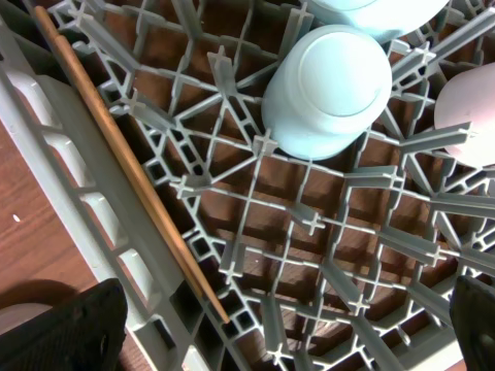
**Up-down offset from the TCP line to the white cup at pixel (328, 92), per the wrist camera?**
Up: 43 millimetres

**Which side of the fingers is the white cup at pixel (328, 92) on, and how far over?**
Right: 24 millimetres

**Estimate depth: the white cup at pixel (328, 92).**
169 millimetres

